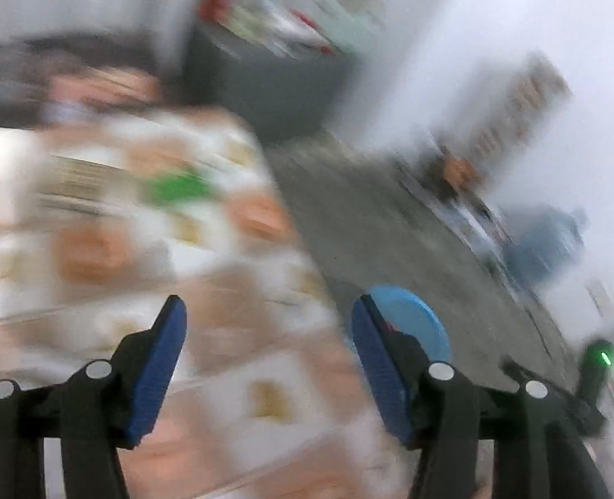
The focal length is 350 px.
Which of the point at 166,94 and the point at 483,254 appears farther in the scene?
the point at 483,254

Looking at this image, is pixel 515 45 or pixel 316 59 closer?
pixel 316 59

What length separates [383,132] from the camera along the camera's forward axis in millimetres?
1355

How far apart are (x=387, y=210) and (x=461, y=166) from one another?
1.209 feet

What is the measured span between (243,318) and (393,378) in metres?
0.255

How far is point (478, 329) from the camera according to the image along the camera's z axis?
1134 mm

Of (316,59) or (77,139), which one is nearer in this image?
(77,139)

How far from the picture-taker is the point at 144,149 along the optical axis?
37.4 centimetres

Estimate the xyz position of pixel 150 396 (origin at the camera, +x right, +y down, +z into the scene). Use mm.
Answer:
(-38, 38, 76)

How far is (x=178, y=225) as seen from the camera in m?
0.350

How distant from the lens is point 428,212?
1.400 metres

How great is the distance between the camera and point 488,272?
134.8cm

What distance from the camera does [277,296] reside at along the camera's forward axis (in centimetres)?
35.1

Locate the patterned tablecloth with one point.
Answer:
(86,247)

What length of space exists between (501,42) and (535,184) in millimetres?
666

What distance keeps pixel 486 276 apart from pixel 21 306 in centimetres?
150.2

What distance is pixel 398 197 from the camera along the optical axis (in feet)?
4.498

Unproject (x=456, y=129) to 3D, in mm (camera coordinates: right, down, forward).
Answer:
(763, -576, 1542)
